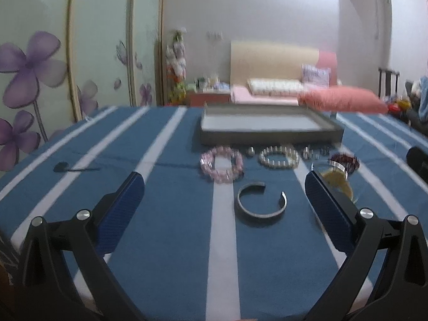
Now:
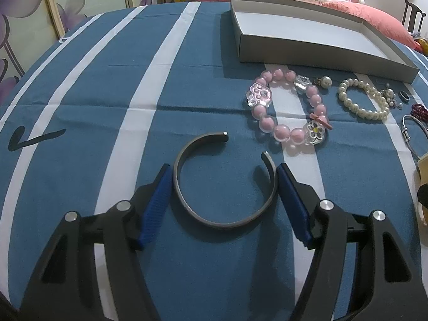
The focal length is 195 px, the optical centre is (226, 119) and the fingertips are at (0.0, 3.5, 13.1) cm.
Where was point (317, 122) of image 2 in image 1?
[236, 170]
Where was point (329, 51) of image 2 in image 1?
[259, 135]
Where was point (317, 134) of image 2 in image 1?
[234, 174]
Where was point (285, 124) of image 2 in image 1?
[218, 172]
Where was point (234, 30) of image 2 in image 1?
[200, 128]
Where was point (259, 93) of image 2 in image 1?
[206, 159]
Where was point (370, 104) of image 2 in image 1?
[283, 160]
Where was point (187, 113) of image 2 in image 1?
[170, 166]
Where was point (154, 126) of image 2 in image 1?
[153, 171]
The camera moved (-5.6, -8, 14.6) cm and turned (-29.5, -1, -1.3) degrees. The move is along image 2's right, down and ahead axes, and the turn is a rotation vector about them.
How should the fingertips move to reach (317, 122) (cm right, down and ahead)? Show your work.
Same point in image 1: (236, 170)
Lens distortion: too large to triangulate
Depth ≈ 14.8 cm
Right of the camera ≈ 7.6 cm
Down from the camera ≈ 0.2 cm
From the fingertips = (right, down, depth) - fingertips = (7.6, 0.2, 14.8) - (0.0, 3.5, 13.1) = (7.6, -3.3, 1.7) cm
Between the fingers? no
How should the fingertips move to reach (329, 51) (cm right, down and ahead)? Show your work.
Same point in image 1: (259, 135)
Lens distortion: too large to triangulate
Depth ≈ 19.4 cm
Right of the camera ≈ 12.2 cm
Down from the camera ≈ -8.0 cm
From the fingertips = (right, down, depth) - fingertips = (12.2, -8.0, 19.4) - (0.0, 3.5, 13.1) = (12.2, -11.5, 6.3) cm
Between the fingers? no
